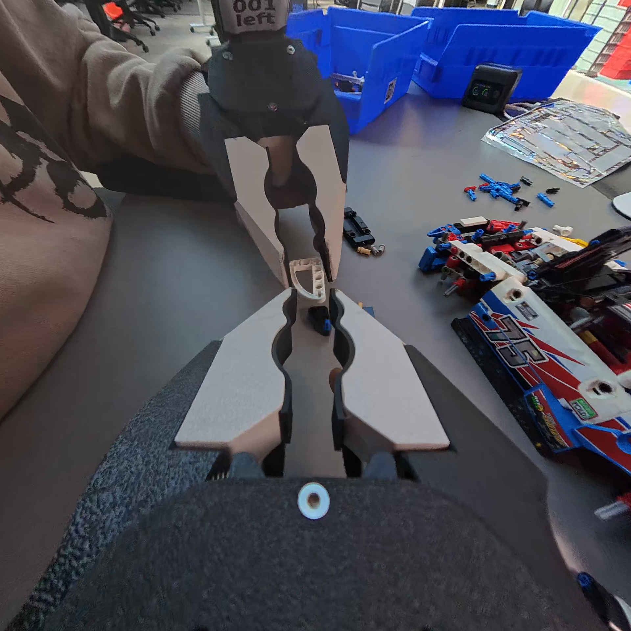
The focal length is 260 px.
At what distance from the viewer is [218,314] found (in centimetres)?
20.6

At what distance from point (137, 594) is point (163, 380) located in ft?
0.51

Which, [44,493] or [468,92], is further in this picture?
[468,92]

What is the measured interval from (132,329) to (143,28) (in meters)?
6.05

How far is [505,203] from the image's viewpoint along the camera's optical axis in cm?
31.3

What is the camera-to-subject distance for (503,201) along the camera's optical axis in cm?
31.6

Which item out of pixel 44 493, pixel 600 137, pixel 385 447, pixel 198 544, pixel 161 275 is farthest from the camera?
pixel 600 137

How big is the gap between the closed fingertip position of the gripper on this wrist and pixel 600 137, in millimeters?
545

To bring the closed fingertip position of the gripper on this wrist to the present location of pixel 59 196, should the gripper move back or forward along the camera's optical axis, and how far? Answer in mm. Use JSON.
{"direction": "forward", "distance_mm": 59}

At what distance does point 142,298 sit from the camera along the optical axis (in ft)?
0.70

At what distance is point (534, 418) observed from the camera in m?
0.16

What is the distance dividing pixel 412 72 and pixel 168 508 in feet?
2.36

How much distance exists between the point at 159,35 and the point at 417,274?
5.58m

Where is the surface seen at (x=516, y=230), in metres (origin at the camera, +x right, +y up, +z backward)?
(0.177, 0.075, -0.233)

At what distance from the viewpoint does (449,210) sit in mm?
302

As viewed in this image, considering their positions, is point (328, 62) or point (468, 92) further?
point (328, 62)

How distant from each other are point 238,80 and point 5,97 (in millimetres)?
179

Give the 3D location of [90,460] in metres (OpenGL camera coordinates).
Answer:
(-0.124, -0.080, -0.146)

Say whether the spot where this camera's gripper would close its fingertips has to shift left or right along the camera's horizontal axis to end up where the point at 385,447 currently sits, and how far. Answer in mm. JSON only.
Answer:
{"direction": "right", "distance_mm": 17}

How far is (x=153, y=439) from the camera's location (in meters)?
0.06

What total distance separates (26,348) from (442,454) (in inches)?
8.91

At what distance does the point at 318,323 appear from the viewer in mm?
197

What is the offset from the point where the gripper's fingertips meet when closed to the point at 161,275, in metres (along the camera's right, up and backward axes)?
(-0.133, 0.020, -0.076)

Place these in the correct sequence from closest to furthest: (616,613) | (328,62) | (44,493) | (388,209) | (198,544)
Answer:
1. (198,544)
2. (616,613)
3. (44,493)
4. (388,209)
5. (328,62)

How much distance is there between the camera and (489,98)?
0.48 metres

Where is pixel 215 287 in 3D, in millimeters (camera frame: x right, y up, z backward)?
(-84, 24, -222)

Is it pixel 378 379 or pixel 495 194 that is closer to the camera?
pixel 378 379
